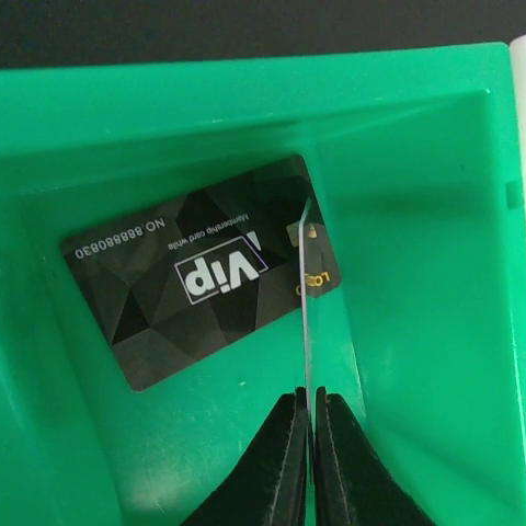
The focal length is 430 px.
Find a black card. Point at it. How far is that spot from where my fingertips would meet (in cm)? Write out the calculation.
Where the fingertips would meet: at (311, 415), depth ≈ 9.6 cm
Black card: at (182, 276), depth ≈ 14.3 cm
Forward = object depth − fingertip depth = 14.3 − 9.6 = 4.7 cm
Right of the fingertips ≈ -4.3 cm
Down from the fingertips ≈ -3.0 cm
Distance = √(forward² + right² + down²) = √(4.7² + (-4.3)² + (-3.0)²) = 7.0 cm
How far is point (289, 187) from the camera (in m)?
0.157
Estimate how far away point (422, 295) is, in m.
0.137
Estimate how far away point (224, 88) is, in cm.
6.8
